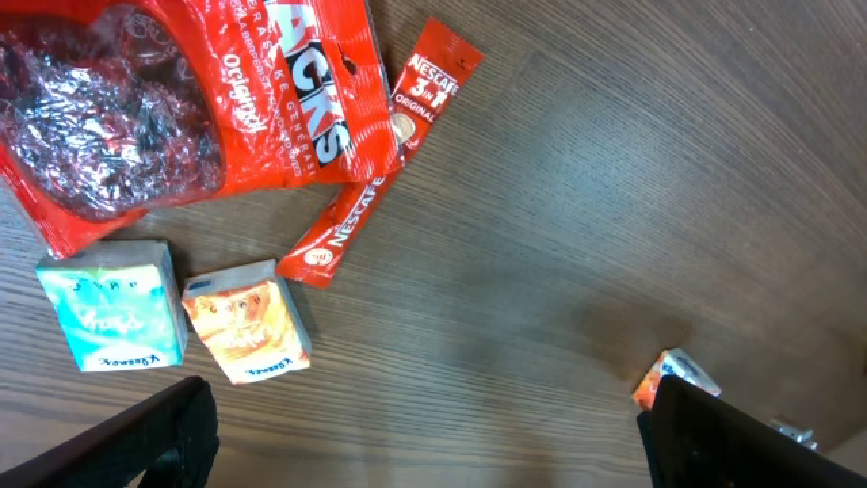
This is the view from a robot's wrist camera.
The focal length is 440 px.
required lateral move for the red snack bag seen at (182, 100) = left
distance from fingertips to the teal tissue pack seen at (110, 286) (centimeters) = 20
axial distance tip to the red snack bag seen at (182, 100) (centimeters) = 10
Up/down (gripper camera) from the tool axis to the red snack bag seen at (182, 100) = up
